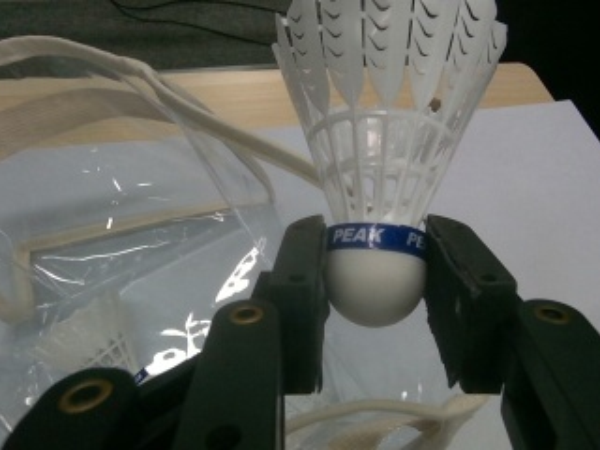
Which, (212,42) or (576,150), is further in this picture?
(212,42)

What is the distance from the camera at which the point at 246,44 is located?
1445 millimetres

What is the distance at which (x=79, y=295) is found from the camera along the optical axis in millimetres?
321

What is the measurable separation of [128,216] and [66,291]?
74 millimetres

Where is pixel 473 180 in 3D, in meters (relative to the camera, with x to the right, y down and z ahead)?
(0.210, -0.053, 0.475)

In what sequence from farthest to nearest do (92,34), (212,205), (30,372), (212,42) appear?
(212,42)
(92,34)
(212,205)
(30,372)

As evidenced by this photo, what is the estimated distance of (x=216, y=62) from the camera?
4.512 ft

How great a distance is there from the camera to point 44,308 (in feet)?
1.02

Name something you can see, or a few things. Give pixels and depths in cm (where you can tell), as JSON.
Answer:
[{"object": "shuttlecock", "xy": [379, 141]}, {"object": "bag", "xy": [107, 254], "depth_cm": 33.8}]

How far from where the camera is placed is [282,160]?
0.629 feet

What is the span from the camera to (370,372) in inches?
13.48

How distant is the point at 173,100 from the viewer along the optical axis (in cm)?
19.7

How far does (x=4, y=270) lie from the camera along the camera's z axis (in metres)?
0.31

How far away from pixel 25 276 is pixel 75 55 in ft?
0.57

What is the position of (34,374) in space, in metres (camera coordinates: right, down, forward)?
(-0.181, 0.103, 0.293)

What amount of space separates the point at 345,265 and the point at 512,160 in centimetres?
51.0

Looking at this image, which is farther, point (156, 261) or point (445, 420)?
point (156, 261)

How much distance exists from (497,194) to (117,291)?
0.42 m
